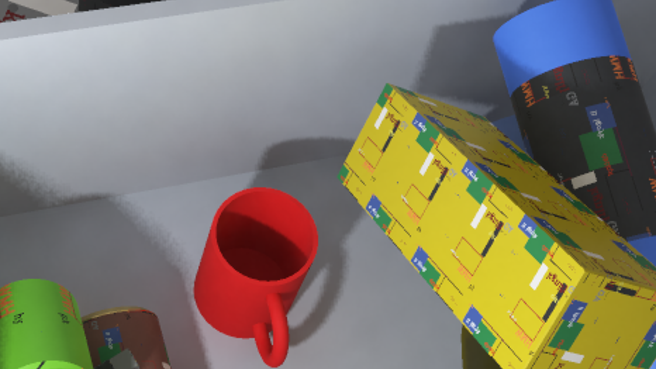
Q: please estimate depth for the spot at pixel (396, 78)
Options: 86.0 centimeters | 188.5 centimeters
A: 86.0 centimeters
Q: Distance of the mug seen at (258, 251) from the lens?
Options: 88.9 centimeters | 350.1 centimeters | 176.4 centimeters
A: 88.9 centimeters
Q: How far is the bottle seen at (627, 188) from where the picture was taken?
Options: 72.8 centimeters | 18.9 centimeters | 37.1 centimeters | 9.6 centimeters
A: 72.8 centimeters
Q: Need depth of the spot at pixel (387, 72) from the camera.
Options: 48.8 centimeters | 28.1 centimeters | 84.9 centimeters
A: 84.9 centimeters
